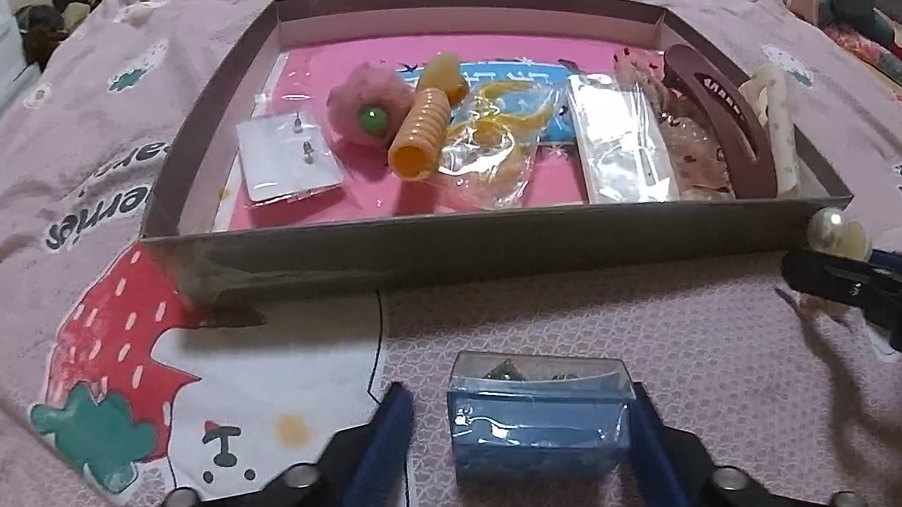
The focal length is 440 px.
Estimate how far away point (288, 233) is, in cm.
11.0
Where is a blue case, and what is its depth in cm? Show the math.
Location: (523, 416)
Endpoints: (448, 415), (627, 415)
Size in the image = 627 - 448 = 179 px
Physical size ≈ 4.1 cm
Distance from the camera = focal length × physical size / size in the image = 440 × 4.1 / 179 = 10.1 cm
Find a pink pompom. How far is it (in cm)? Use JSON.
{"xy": [374, 84], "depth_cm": 16.2}
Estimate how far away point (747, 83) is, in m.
0.199
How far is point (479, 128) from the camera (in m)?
0.180
